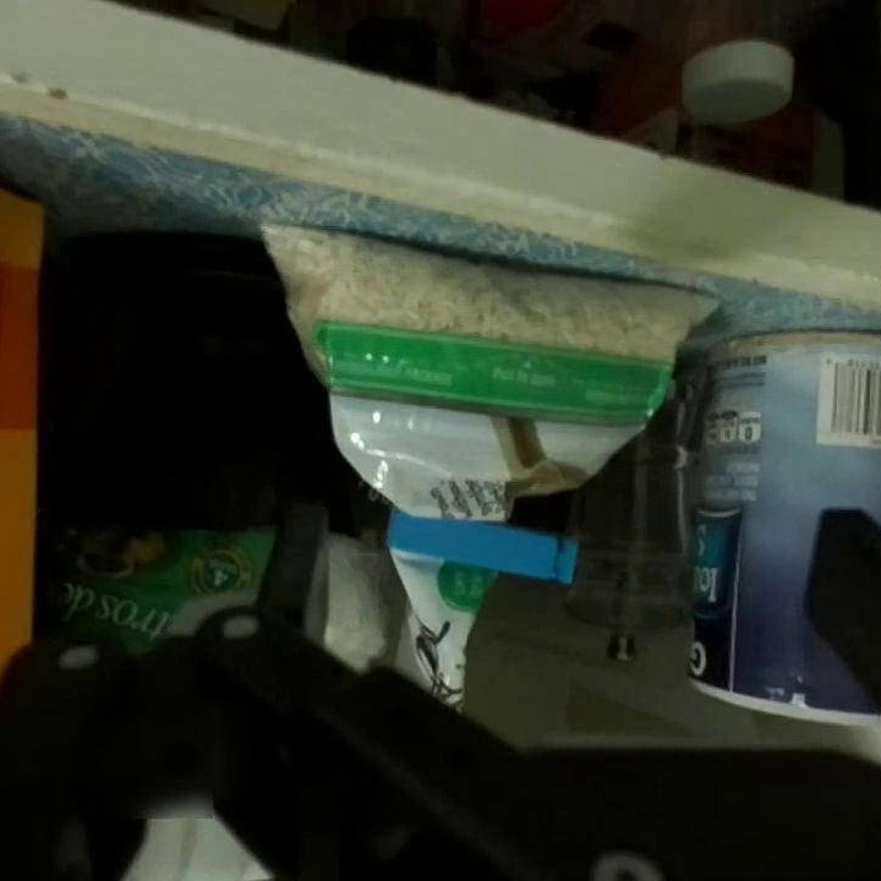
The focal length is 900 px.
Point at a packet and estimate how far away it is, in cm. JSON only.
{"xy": [491, 365], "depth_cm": 25.5}
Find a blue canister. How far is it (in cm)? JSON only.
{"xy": [822, 408], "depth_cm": 32.5}
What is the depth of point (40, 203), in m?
0.24
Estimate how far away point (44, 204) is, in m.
0.25
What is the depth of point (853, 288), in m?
0.26
